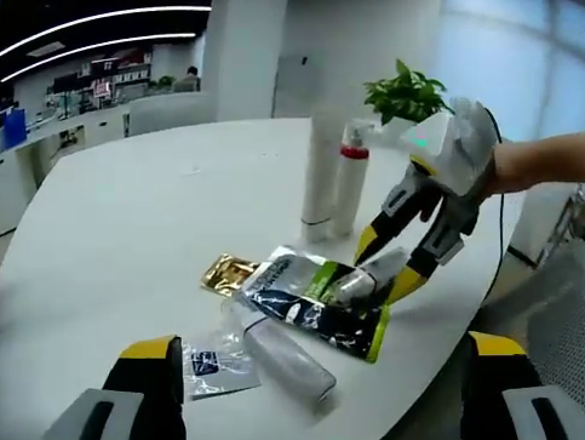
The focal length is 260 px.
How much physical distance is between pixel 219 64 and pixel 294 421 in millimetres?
2876

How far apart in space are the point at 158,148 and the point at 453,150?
79.2 cm

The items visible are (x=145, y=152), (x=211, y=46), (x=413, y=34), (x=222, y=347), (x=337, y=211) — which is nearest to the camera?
(x=222, y=347)

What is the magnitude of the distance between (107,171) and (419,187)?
70.6 cm

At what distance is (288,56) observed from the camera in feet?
10.035

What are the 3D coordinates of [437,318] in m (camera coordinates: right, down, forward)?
(0.165, 0.112, 0.244)

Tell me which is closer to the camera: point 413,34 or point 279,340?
point 279,340

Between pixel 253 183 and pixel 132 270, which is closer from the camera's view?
pixel 132 270

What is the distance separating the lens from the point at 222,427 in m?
0.142

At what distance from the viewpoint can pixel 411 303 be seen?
0.265 m

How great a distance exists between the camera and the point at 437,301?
0.267 meters

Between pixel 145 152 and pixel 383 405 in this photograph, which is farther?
pixel 145 152

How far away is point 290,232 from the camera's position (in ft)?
1.229

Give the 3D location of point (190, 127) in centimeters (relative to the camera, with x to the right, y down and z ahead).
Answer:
(-43.2, -38.6, 97.0)

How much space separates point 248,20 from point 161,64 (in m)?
4.178

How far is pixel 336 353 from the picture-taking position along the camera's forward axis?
210 millimetres

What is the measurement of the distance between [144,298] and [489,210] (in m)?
0.752

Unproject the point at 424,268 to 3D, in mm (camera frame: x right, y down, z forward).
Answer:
(124, 45, 216)

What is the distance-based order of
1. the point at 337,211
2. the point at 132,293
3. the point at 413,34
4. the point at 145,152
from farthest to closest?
1. the point at 413,34
2. the point at 145,152
3. the point at 337,211
4. the point at 132,293

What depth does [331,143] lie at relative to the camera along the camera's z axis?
0.292m

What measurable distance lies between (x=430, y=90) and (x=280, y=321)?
1.029 metres

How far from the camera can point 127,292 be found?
0.243 m

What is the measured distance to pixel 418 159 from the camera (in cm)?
18.2
